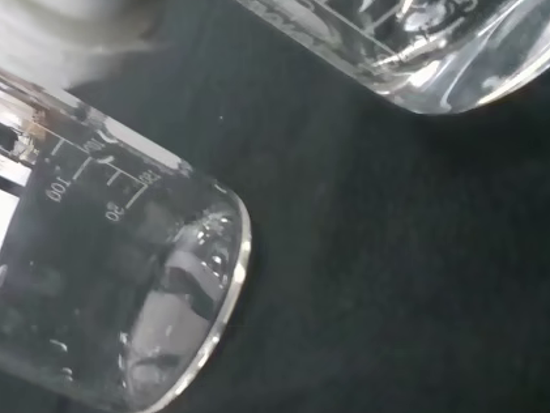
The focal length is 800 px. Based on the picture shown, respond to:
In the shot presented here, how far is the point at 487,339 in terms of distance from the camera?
0.111 m

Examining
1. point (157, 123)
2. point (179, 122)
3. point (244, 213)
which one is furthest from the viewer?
point (157, 123)

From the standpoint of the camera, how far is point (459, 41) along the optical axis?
0.403 feet

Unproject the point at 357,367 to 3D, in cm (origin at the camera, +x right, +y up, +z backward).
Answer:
(1.3, -2.7, -13.2)

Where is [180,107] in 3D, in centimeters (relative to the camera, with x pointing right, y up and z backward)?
(-3.5, 3.7, -29.7)

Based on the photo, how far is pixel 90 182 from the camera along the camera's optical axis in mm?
174

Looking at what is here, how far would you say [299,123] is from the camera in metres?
0.200

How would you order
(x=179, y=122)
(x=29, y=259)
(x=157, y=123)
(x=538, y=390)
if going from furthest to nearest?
(x=157, y=123) → (x=179, y=122) → (x=29, y=259) → (x=538, y=390)

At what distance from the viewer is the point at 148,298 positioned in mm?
178

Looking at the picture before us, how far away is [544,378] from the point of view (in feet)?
0.329

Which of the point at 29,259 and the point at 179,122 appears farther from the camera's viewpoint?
the point at 179,122

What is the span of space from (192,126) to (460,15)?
0.536ft

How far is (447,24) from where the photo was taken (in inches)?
4.76

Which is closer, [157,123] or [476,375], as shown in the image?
[476,375]

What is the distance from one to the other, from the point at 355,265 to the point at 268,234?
0.131 feet

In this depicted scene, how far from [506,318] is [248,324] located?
0.071 m

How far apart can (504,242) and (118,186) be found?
91 mm

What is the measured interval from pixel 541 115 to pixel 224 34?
0.613 ft

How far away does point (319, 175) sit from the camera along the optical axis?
177 millimetres

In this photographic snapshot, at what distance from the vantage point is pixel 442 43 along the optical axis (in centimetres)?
12.3

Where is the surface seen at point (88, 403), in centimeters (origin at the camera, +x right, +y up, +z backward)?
(-4.4, -4.7, -18.7)

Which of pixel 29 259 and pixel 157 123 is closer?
pixel 29 259
